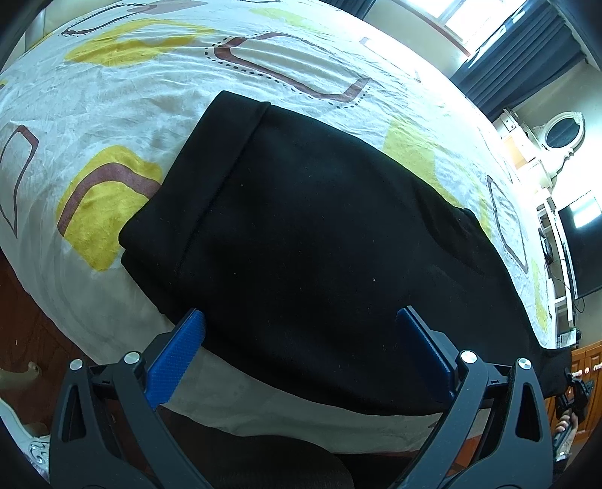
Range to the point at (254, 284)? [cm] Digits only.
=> 11.3
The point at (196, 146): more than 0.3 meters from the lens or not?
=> no
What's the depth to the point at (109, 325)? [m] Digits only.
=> 0.100
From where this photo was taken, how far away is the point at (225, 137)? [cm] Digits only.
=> 13.5
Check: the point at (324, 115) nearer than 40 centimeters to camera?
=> yes
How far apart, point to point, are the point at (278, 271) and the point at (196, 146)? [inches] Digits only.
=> 3.7
